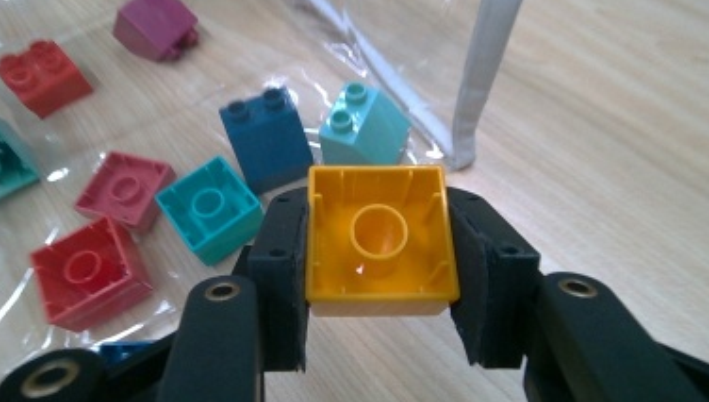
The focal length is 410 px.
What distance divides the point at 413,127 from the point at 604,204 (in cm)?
9.2

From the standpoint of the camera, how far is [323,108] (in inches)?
8.36

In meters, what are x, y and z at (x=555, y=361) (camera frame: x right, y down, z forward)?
(0.033, 0.026, 0.068)

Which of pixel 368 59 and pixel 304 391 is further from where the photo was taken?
pixel 368 59

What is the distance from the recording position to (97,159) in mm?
198

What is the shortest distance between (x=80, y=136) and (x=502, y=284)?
0.217 m

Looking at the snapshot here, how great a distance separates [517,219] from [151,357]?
6.25 inches

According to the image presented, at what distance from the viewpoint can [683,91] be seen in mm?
218

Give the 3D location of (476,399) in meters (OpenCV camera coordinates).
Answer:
(0.043, 0.071, 0.149)

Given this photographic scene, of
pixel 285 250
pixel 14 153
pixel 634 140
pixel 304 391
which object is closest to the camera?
pixel 285 250

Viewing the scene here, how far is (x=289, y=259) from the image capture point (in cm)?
7.2

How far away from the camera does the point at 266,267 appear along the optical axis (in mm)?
72

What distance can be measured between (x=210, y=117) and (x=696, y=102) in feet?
0.821

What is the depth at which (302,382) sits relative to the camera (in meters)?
0.152

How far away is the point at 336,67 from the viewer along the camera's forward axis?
226mm

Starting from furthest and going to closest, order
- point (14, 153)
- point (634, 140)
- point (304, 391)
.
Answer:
point (634, 140) > point (14, 153) > point (304, 391)

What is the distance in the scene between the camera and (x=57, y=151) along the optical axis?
0.200 meters

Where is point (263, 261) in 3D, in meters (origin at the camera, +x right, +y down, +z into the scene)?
(-0.016, 0.011, 0.072)

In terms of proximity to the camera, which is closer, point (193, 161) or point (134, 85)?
point (193, 161)

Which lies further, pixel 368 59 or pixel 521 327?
pixel 368 59

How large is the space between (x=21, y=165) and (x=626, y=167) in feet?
0.933

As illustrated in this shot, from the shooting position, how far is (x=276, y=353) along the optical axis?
0.077m

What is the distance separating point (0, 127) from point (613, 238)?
0.270 meters
